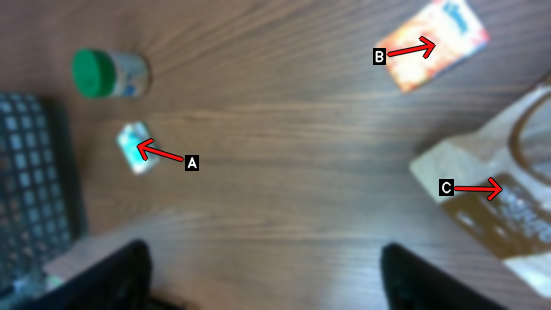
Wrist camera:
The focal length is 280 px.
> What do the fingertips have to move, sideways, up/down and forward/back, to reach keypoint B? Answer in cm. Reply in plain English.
The end effector reaches keypoint B with its fingertips after moving 13.5 cm to the right, 5.7 cm up and 18.2 cm forward.
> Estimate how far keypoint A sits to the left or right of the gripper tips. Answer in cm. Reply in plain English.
Centering the tool tip on keypoint A calls for a sideways translation of 22.0 cm to the left.
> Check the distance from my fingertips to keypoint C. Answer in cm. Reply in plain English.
Straight-line range from the fingertips to keypoint C: 21.5 cm.
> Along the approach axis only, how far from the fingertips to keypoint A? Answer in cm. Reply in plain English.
The gripper's remaining advance to be level with keypoint A is 34.3 cm.
